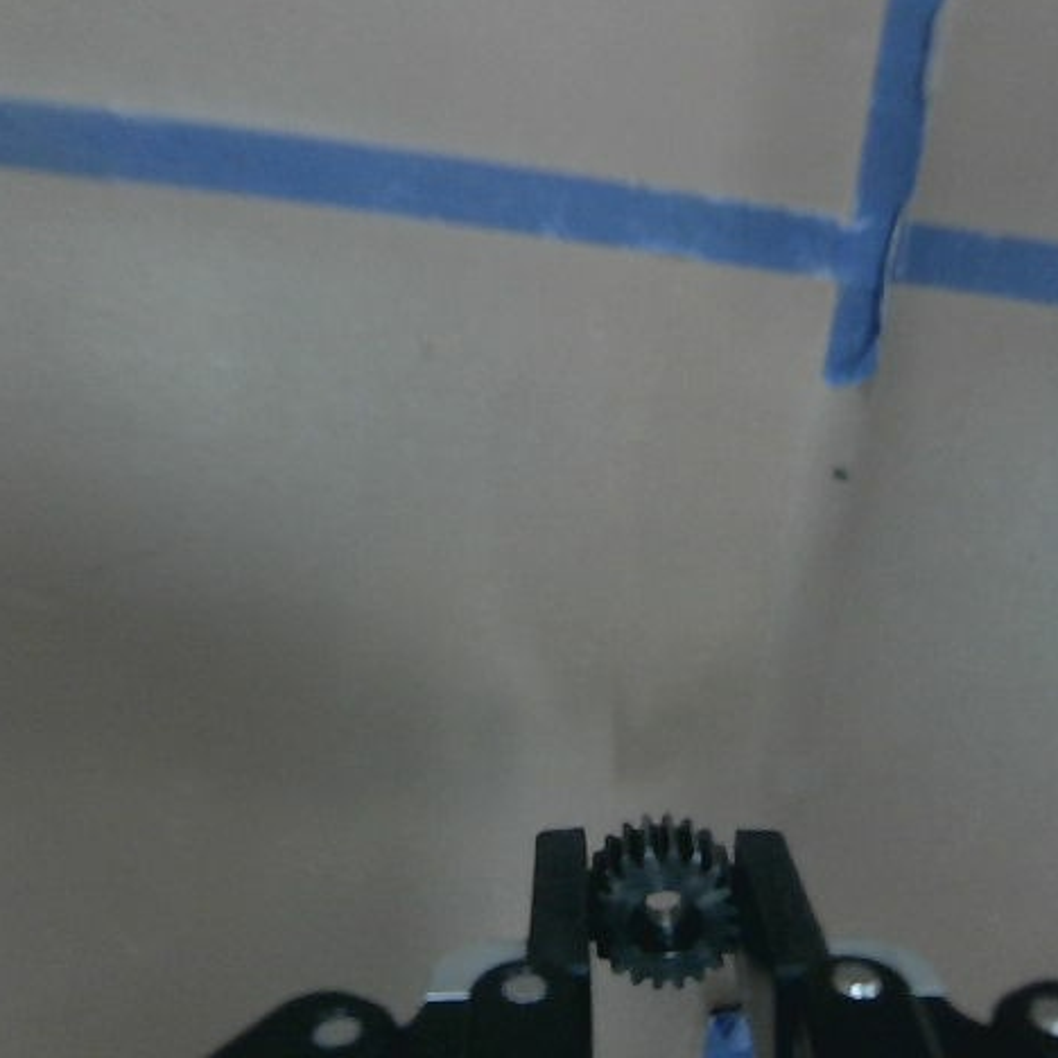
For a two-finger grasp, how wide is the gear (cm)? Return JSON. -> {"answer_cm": 1.8}
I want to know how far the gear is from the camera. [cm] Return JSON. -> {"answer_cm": 13.8}
